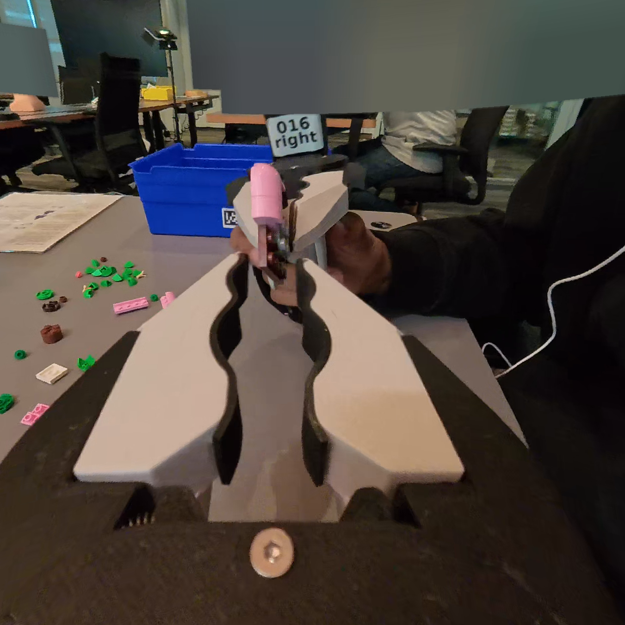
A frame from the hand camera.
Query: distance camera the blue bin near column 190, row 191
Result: About 49.7 cm from the camera.
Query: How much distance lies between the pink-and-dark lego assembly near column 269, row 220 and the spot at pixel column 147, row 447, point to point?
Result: Roughly 9.9 cm in a straight line.
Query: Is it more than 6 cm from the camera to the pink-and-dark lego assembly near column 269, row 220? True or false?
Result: true
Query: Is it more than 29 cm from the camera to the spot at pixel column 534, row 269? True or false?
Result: true
